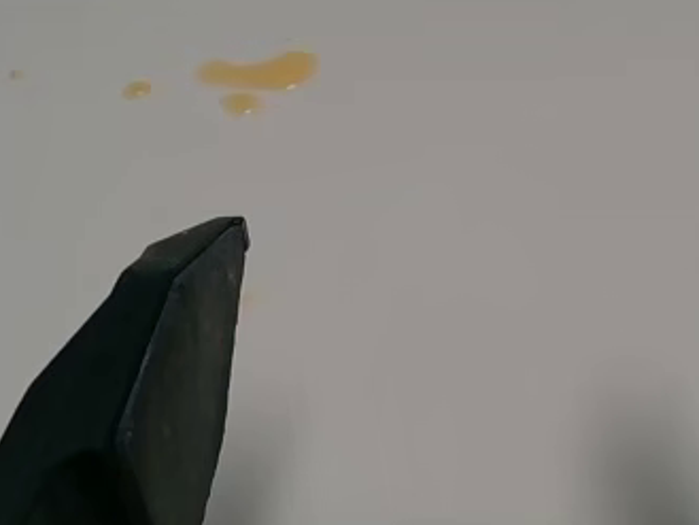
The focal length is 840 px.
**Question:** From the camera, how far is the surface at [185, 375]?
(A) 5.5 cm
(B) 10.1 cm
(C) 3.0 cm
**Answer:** (B)

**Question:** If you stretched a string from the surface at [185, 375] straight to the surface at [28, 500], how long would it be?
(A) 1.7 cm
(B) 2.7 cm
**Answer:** (B)

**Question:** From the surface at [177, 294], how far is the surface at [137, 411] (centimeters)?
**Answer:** 1.9 cm.

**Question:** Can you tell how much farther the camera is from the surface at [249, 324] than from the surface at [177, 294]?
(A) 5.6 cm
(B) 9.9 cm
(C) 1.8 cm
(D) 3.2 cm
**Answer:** (B)

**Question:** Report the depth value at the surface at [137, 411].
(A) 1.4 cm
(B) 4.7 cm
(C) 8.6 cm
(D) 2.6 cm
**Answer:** (C)

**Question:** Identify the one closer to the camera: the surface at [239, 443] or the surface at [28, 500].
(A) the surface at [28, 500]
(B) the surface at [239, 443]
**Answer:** (A)

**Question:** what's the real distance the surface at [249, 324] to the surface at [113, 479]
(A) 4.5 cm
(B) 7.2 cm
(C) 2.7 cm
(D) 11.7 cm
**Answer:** (D)

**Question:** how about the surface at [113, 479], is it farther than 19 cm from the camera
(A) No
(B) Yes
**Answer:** (A)

